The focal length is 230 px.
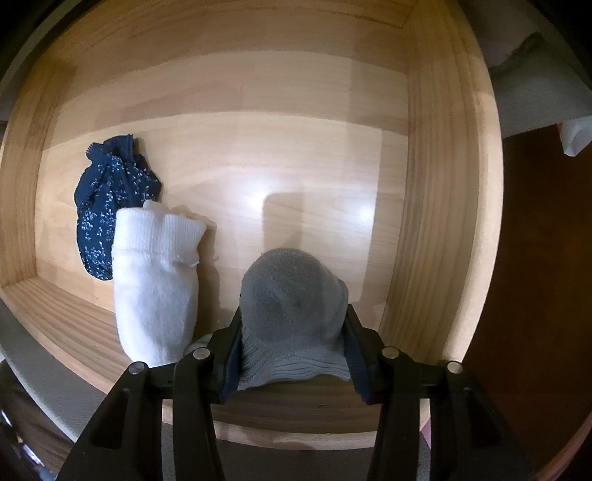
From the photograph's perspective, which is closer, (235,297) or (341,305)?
(341,305)

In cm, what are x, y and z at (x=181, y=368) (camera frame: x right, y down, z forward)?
(-3.8, 3.8, 6.1)

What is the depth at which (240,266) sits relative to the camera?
5.54 inches

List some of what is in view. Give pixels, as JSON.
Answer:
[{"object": "pale wooden drawer", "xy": [437, 221]}]

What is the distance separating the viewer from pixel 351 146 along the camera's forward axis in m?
0.127

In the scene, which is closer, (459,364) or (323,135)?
(459,364)

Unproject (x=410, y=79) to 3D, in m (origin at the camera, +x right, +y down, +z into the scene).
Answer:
(0.080, -0.120, 0.110)

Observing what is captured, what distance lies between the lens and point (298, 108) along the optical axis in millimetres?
122

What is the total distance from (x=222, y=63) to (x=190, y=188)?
0.315 feet

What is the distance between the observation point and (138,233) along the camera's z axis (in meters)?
0.094

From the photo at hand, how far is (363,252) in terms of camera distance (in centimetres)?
13.9

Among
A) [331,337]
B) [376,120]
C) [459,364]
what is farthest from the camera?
[376,120]

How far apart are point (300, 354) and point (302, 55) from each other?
0.593 ft

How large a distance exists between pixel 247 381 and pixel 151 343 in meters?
0.055

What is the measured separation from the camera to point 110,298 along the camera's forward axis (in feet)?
0.475

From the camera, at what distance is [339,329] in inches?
3.95

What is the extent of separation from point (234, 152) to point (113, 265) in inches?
3.84

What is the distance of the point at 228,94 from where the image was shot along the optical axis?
0.119 metres
